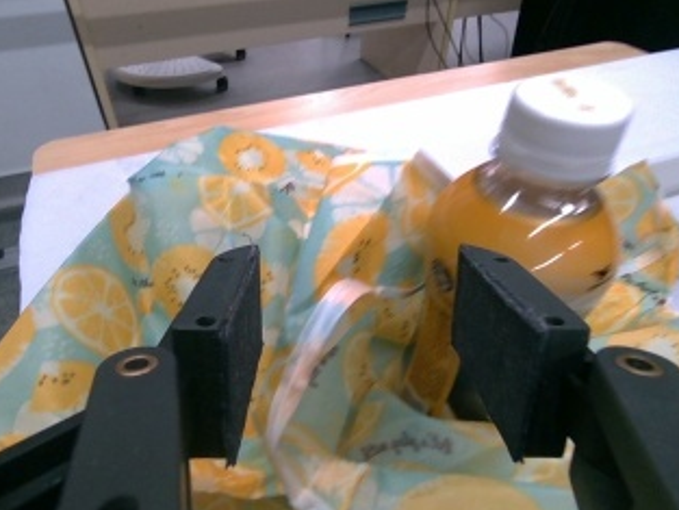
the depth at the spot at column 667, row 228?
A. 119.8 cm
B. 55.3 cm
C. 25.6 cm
C
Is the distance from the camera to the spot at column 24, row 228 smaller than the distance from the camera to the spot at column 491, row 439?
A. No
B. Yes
A
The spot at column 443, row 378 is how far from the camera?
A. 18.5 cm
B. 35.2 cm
A
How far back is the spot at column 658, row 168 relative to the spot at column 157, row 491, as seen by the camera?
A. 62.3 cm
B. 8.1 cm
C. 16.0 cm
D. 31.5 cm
D
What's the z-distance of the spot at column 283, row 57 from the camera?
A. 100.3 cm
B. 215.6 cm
B
